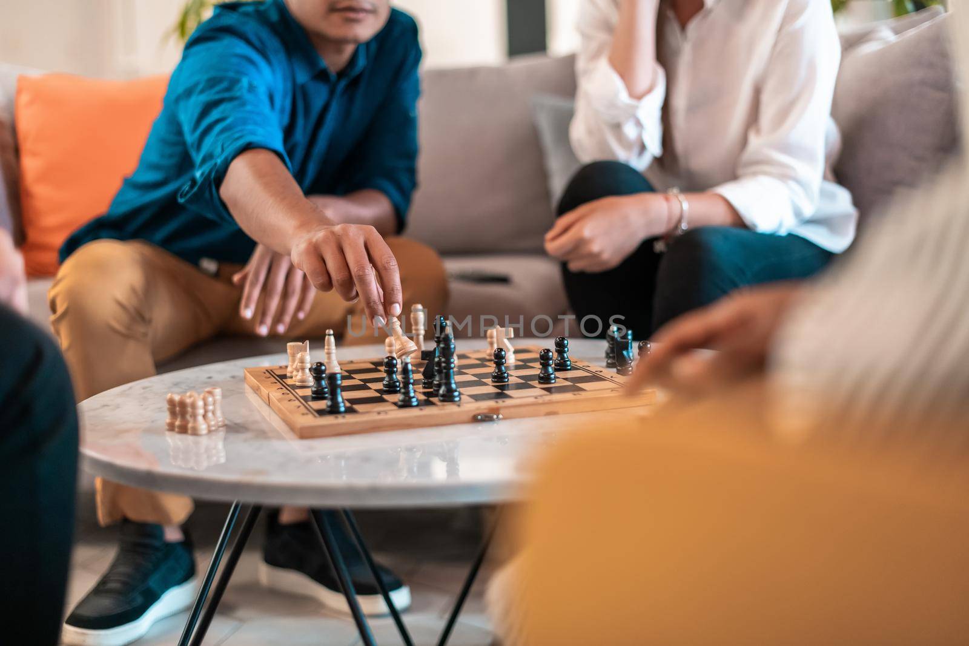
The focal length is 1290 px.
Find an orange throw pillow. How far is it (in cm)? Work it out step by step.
Pixel: (77, 153)
Opposite edges: (28, 273), (109, 82)
Span in pixels = sqrt((109 - 28)^2 + (273 - 82)^2) = 207 px
True span ≈ 44.5 cm
Distance = focal length * true span / span in pixels = 1290 * 44.5 / 207 = 277.3 cm
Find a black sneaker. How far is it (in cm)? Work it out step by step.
Pixel: (317, 573)
Opposite edges: (263, 545), (410, 603)
Span in pixels = sqrt((410 - 263)^2 + (603 - 545)^2) = 158 px
True span ≈ 26.8 cm
Distance = focal length * true span / span in pixels = 1290 * 26.8 / 158 = 218.8 cm
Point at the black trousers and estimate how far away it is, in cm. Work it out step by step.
Pixel: (678, 266)
Opposite edges: (564, 264), (823, 266)
Span in pixels = sqrt((823 - 564)^2 + (266 - 264)^2) = 259 px
True span ≈ 44.8 cm
Distance = focal length * true span / span in pixels = 1290 * 44.8 / 259 = 223.1 cm
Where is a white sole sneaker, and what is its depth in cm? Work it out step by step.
Pixel: (327, 594)
Opposite edges: (259, 576), (408, 607)
Span in pixels = sqrt((408 - 259)^2 + (607 - 576)^2) = 152 px
True span ≈ 25.6 cm
Distance = focal length * true span / span in pixels = 1290 * 25.6 / 152 = 217.3 cm
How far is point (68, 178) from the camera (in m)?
2.731
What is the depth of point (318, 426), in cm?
156.5
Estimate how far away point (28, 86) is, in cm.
278.5
